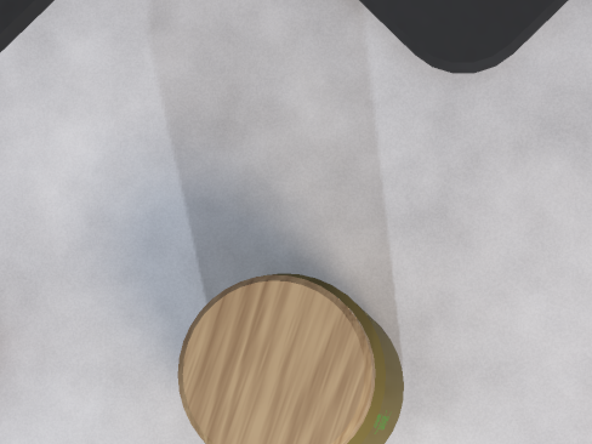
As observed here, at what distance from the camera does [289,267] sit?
1.939 feet

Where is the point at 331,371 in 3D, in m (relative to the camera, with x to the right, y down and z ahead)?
(0.011, 0.045, 0.484)

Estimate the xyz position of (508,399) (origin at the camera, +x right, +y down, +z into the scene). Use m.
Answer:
(0.075, 0.063, 0.573)

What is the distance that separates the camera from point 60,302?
0.602 meters

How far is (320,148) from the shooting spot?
1.955ft

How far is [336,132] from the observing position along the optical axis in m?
0.596

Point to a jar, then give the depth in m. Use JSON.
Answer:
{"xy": [290, 379], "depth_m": 0.485}

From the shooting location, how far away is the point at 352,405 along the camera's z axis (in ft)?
1.580

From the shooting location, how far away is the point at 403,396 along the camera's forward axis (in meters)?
0.572

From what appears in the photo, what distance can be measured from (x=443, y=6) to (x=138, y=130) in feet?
0.402

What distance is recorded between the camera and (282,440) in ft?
1.585

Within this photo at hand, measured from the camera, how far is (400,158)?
59.1 cm
